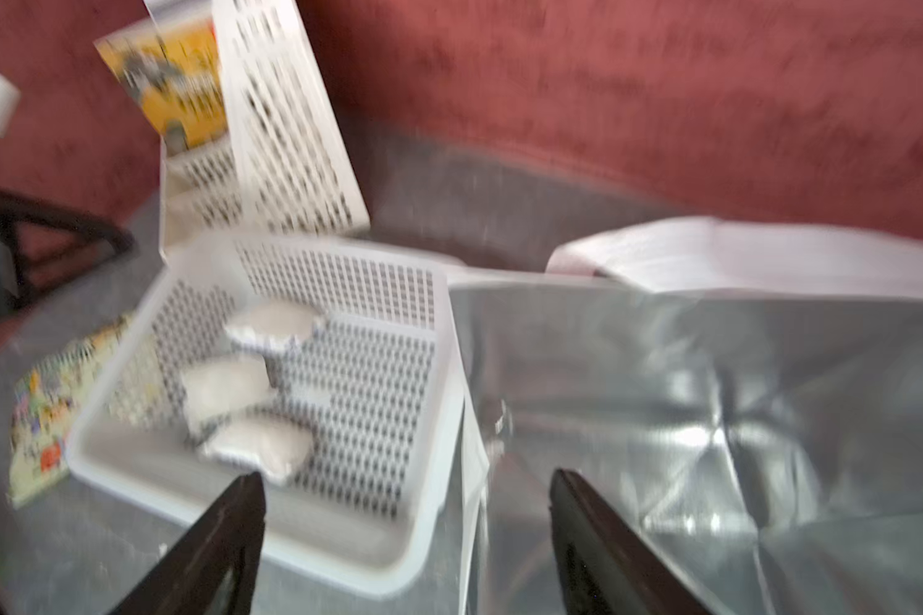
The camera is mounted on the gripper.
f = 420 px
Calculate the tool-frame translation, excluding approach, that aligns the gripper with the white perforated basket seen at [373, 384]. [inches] The gripper should go 1.4 inches left and 9.4 inches down.
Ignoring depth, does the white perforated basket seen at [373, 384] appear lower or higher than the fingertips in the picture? The white perforated basket seen at [373, 384] is higher in the picture.
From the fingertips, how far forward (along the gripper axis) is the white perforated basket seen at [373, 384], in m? Approx. 0.303 meters.
